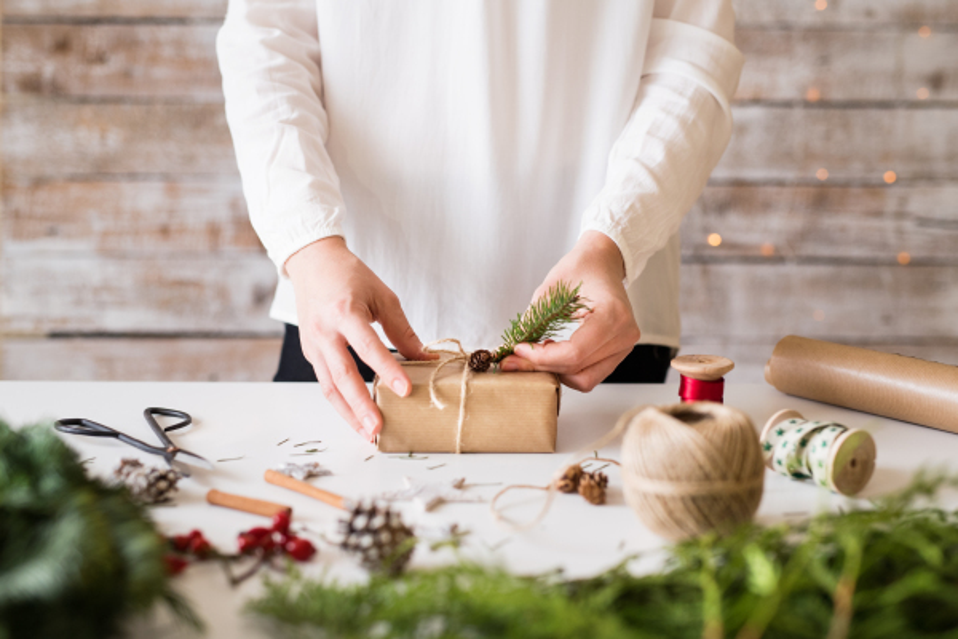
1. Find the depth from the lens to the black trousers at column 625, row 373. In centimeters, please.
About 111.0 centimeters.
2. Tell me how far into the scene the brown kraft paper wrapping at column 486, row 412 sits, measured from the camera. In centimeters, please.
About 80.7 centimeters.
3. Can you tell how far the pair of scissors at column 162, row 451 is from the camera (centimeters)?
About 77.7 centimeters.
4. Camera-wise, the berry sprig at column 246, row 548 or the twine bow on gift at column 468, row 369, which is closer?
The berry sprig.
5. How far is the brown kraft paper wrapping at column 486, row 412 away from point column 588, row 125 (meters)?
About 0.388 meters.
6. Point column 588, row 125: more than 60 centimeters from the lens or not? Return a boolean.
True
